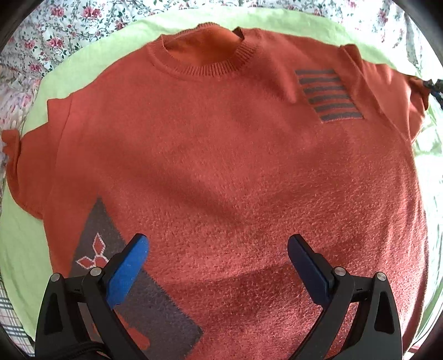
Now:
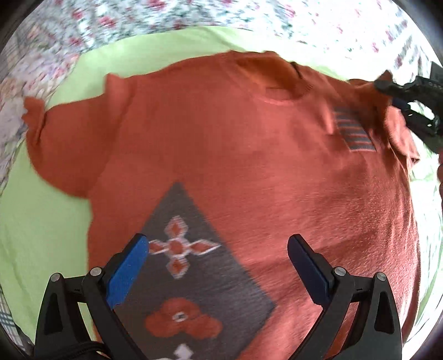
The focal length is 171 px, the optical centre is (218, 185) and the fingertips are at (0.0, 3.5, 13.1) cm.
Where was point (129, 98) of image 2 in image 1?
[67, 117]
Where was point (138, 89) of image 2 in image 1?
[73, 106]
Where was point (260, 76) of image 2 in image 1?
[194, 54]
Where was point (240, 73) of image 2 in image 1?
[169, 57]
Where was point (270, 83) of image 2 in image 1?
[206, 59]
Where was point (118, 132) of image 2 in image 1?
[57, 155]
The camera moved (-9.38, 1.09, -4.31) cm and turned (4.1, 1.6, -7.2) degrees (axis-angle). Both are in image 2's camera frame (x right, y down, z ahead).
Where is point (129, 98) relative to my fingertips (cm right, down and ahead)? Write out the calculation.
Match in image 1: (67, 117)
Lens distortion: too large to triangulate
Depth ≈ 23.1 cm
Right of the camera ≈ -14.9 cm
Down from the camera ≈ -14.6 cm
Offset = (right, down, depth) - fingertips = (-14.9, -14.6, 23.1) - (0.0, 3.5, 13.1) = (-14.9, -18.1, 10.0) cm
Between the fingers? no
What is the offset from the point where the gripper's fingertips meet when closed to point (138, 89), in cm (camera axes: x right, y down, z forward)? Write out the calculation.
Match in image 1: (73, 106)
Lens distortion: too large to triangulate
Depth ≈ 23.7 cm
Right of the camera ≈ -13.9 cm
Down from the camera ≈ -16.6 cm
Offset = (right, down, depth) - fingertips = (-13.9, -16.6, 23.7) - (0.0, 3.5, 13.1) = (-13.9, -20.1, 10.6) cm
Between the fingers? no
